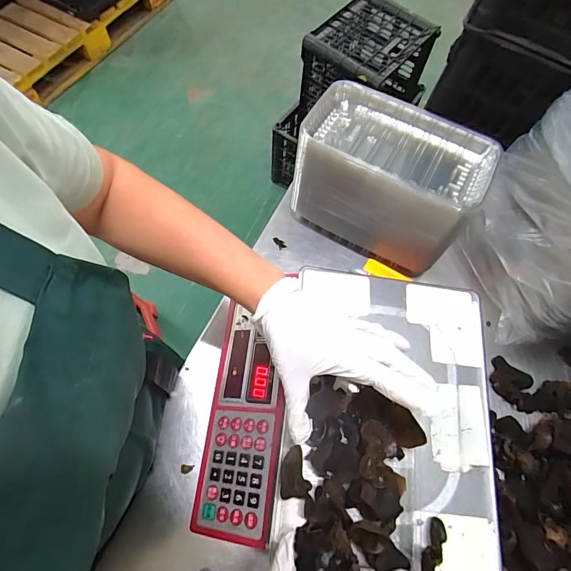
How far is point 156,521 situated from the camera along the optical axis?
454mm

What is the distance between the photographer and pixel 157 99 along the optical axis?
5.741 feet

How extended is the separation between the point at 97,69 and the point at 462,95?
1.787 m

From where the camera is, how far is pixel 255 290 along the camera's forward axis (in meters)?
0.364

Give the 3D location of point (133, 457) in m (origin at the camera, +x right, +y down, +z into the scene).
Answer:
(-0.148, 0.167, 0.372)

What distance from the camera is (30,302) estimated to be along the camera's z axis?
0.217 meters

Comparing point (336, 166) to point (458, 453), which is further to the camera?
point (336, 166)

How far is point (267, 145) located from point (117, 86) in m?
0.797

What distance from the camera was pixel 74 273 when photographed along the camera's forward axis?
0.239 m

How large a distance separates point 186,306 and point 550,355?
103.0 centimetres

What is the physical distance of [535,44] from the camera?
52.5cm

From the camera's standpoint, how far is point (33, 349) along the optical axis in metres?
0.213

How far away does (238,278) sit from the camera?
36.1cm

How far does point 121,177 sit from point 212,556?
0.423 meters

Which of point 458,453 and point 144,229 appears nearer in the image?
point 144,229

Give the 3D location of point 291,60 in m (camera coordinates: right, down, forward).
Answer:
(0.029, -1.026, 1.750)

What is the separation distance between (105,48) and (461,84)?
5.800 ft

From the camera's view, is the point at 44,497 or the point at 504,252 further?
the point at 504,252

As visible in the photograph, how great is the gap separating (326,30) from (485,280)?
1.003 meters

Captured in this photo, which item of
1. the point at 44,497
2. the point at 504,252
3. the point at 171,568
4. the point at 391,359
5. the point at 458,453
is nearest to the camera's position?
the point at 44,497

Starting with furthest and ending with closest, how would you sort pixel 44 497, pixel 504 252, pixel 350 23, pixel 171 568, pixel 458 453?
pixel 350 23 > pixel 504 252 > pixel 171 568 > pixel 458 453 > pixel 44 497

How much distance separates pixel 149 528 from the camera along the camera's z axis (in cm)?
45.1

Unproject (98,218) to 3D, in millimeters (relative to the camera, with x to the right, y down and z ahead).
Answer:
(-173, -62, 355)
